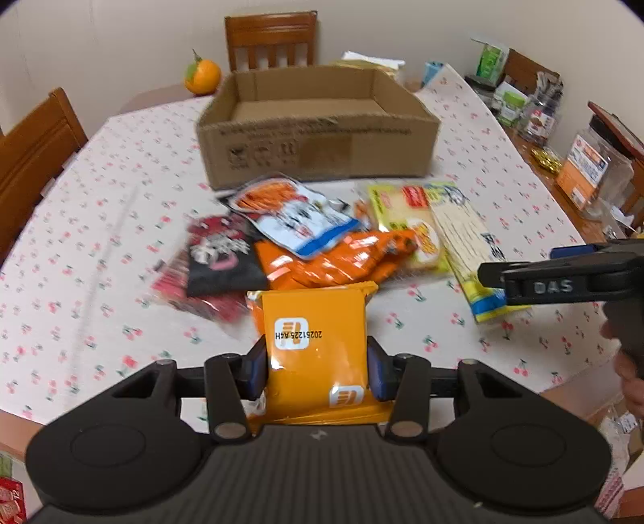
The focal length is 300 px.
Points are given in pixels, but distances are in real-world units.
> How far apart, point to point, are pixel (423, 231) and pixel (232, 362)?
19.1 centimetres
> What's nearer the camera in this picture, pixel (161, 195) or pixel (202, 348)?
pixel (202, 348)
> Find the depth of pixel (521, 151).
42.2 centimetres
> Identify whichever of pixel (272, 212) and pixel (232, 362) lies farther from the camera.
pixel (272, 212)
